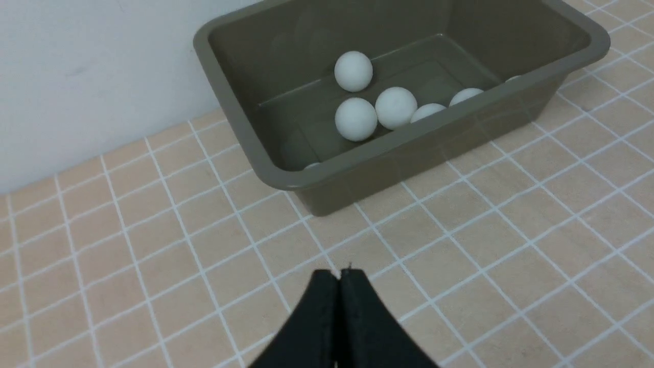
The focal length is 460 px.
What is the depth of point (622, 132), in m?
0.420
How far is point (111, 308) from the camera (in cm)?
37.2
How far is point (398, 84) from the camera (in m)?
0.497
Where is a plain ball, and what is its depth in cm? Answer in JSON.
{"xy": [353, 69], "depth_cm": 46.8}
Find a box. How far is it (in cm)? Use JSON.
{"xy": [443, 46], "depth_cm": 52.8}
